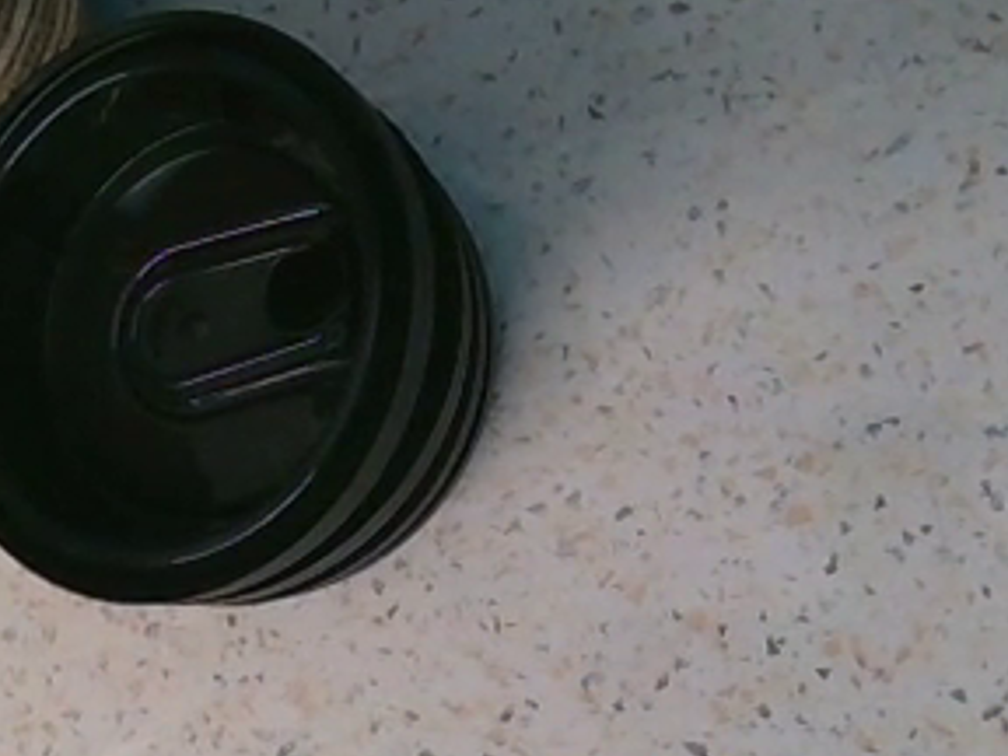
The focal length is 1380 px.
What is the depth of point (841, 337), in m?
0.231
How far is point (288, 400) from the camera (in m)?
0.217
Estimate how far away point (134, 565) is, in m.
0.209
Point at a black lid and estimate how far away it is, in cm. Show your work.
Position in the image: (211, 327)
Edge pixels: (206, 15), (206, 600)
Size in the image = 600 - 15 = 585 px
True size: about 8.7 cm
Depth = focal length * true size / size in the image = 1380 * 8.7 / 585 = 20.5 cm
